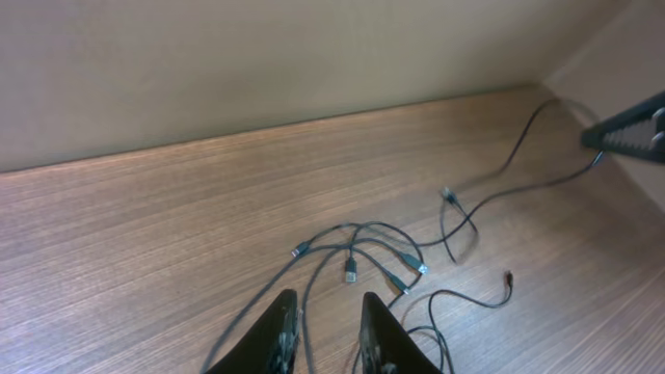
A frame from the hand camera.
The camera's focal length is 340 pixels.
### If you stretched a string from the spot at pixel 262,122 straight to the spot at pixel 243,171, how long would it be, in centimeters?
I get 10.0cm.

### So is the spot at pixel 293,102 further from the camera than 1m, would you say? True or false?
false

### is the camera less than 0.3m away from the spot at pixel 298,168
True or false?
false

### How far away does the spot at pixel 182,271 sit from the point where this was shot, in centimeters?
Depth: 40.1cm.

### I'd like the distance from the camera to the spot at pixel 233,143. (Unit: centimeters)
51.5cm, roughly.

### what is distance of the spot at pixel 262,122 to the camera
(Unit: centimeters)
About 54.9cm from the camera.

